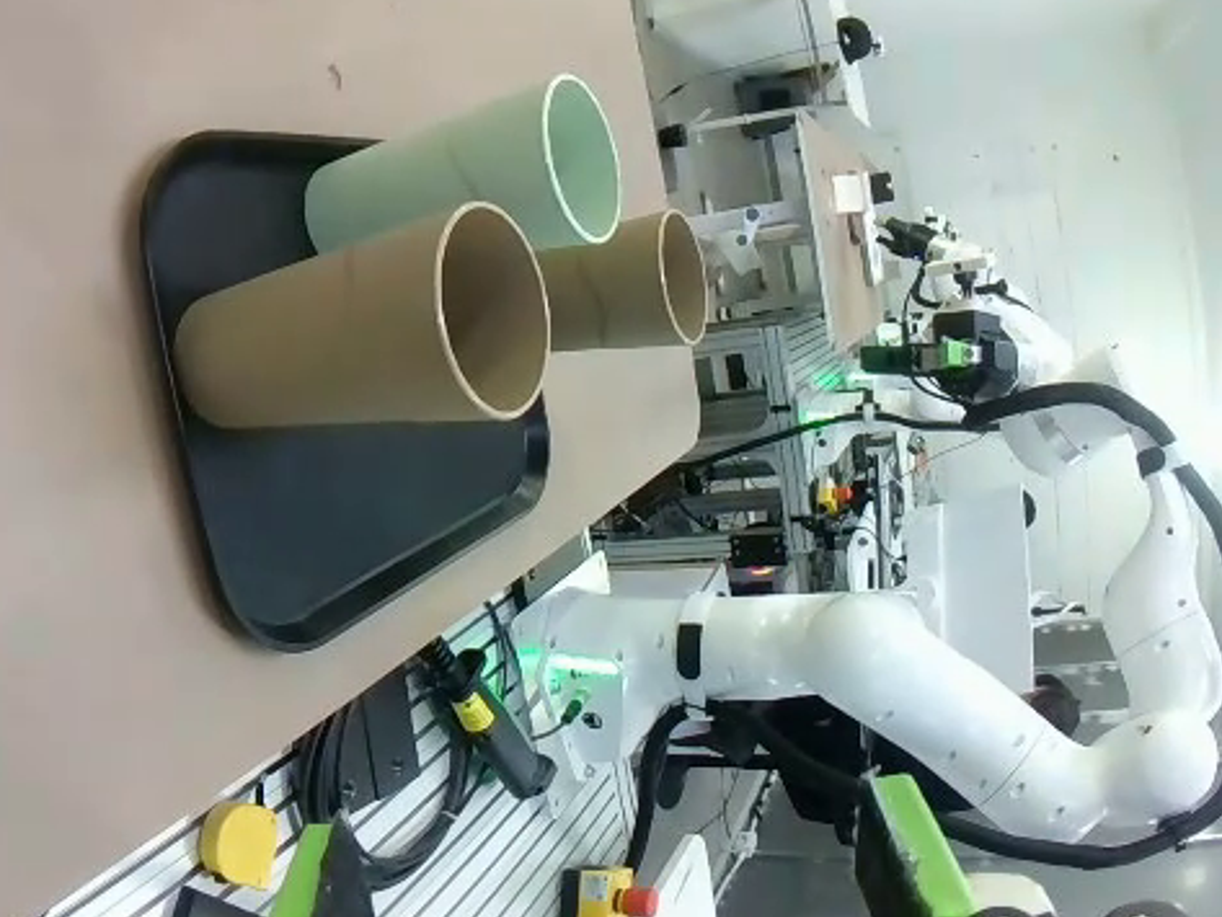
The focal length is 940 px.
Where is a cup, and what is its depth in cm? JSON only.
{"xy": [422, 324], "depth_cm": 32.4}
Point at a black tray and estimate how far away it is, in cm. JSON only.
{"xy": [319, 517], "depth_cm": 48.7}
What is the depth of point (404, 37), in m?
0.585
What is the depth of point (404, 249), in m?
0.334
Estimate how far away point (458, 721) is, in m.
0.808
